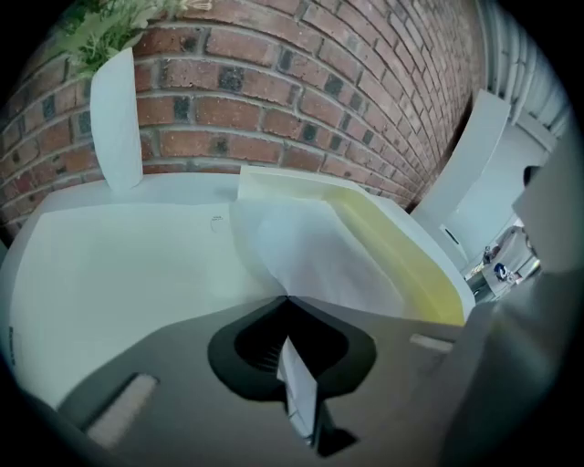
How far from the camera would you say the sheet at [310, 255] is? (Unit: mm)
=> 159 mm.
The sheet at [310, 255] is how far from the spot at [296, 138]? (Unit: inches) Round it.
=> 10 in.
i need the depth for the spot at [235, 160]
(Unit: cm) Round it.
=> 25 cm.
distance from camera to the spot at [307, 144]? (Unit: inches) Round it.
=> 11 in.
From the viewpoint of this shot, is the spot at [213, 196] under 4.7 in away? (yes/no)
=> No.
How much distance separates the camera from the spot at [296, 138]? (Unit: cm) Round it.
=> 26 cm.
